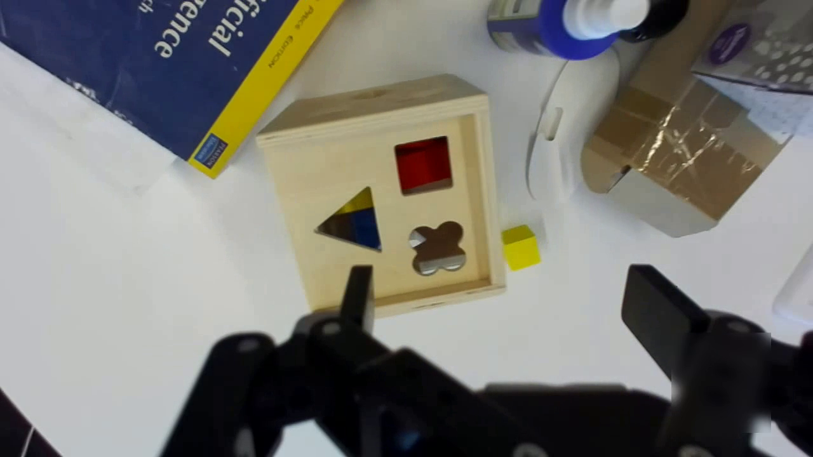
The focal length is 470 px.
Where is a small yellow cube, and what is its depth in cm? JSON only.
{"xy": [521, 249], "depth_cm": 46.5}
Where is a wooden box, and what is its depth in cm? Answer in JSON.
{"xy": [331, 141], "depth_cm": 28.9}
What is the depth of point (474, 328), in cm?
52.2
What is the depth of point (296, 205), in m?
0.32
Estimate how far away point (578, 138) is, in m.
0.44
